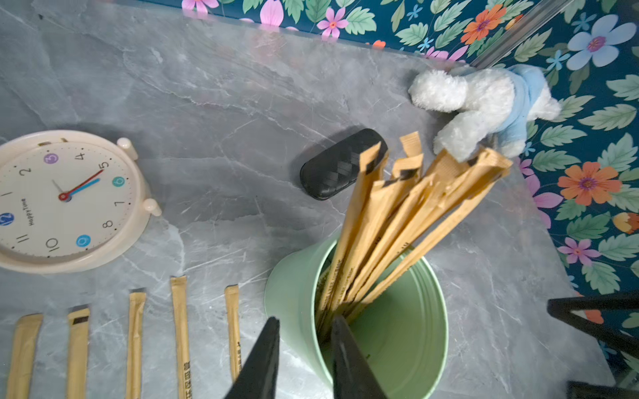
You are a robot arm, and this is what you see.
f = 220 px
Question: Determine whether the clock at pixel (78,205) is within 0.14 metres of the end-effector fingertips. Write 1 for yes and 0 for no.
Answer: 0

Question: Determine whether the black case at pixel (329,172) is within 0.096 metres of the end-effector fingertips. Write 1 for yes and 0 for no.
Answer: 0

